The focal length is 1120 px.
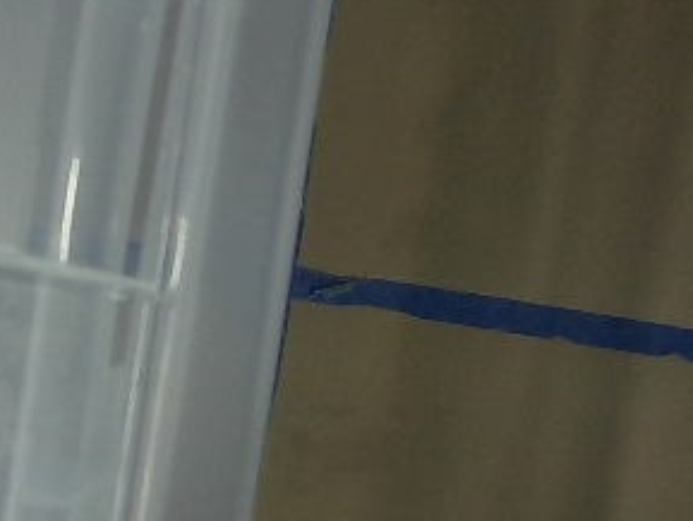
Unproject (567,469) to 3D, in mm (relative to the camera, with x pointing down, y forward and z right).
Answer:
(63, 340, 66)

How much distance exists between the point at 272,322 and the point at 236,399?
1.1 centimetres

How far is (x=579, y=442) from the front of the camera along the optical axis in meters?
0.339

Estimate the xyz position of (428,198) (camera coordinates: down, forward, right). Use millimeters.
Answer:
(-18, 328, 24)

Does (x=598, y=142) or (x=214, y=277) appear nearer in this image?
(x=214, y=277)

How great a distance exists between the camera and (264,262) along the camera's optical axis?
148mm

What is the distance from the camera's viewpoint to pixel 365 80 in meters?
0.324

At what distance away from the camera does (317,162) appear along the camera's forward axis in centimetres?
32.6

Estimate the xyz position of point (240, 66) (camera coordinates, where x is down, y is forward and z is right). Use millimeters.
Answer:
(-25, 144, -14)

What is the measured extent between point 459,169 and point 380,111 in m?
0.029

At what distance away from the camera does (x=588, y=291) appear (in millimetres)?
334

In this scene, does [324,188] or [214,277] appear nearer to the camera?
[214,277]

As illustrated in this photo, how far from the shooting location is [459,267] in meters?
0.331

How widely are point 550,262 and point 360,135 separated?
2.65 inches

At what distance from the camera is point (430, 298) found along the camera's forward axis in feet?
1.089

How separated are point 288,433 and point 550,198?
10.4 cm

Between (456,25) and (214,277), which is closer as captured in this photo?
(214,277)

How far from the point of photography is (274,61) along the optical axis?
144 mm

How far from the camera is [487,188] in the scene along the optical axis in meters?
0.329

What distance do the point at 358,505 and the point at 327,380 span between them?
0.130ft
